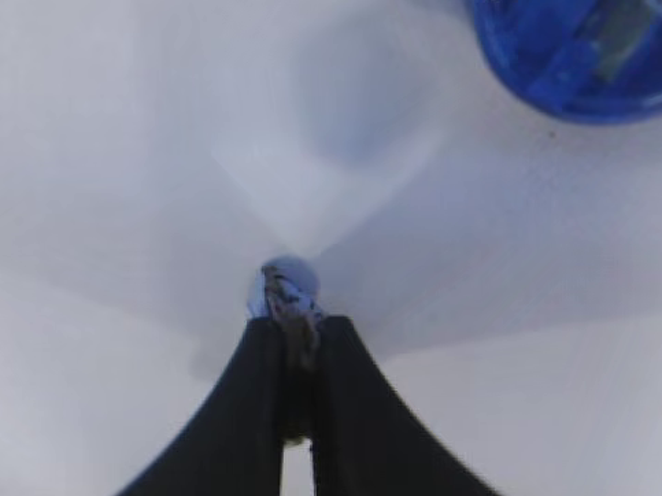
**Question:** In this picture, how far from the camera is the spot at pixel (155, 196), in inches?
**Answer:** 4.4 inches

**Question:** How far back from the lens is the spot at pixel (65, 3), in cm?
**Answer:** 9.3 centimeters

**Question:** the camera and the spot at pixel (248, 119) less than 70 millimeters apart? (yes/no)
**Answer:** No

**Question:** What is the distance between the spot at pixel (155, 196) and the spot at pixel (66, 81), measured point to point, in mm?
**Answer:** 23 millimeters

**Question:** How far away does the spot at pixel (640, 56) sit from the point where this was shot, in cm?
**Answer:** 7.5 centimeters

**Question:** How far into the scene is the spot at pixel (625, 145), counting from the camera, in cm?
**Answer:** 10.1 centimeters

